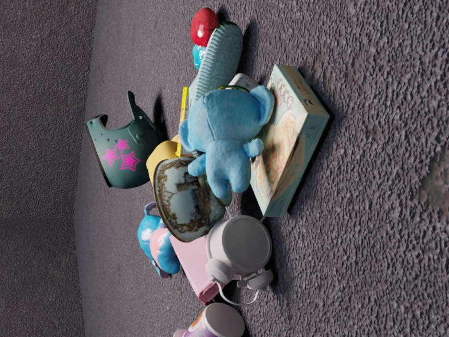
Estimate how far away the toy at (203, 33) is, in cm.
113.1
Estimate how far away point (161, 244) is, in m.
1.33
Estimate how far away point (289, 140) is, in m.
0.80
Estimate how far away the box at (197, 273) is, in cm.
112.8
